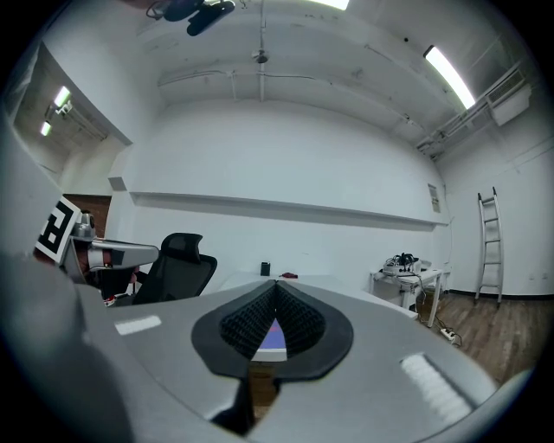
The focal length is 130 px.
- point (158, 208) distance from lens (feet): 9.1
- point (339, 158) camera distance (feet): 10.5
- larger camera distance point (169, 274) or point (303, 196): point (303, 196)
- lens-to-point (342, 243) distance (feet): 10.0
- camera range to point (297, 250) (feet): 9.6
